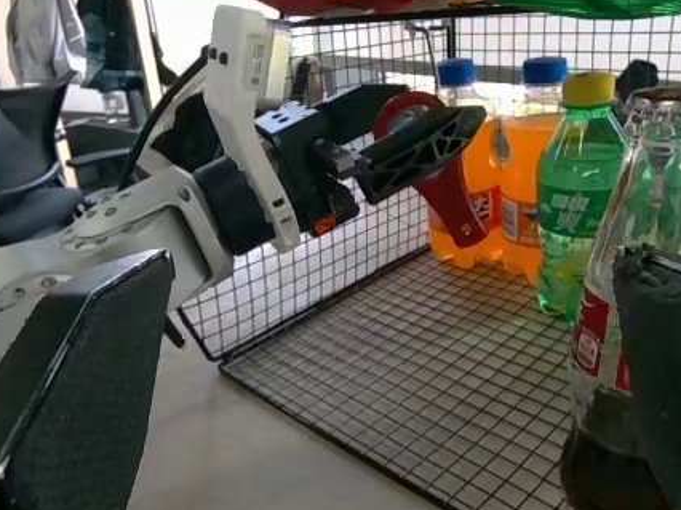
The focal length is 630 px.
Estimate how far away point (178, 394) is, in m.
0.380
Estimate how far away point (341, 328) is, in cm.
42.9
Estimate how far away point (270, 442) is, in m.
0.332
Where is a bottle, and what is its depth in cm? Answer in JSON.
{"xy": [579, 167], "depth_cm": 35.3}
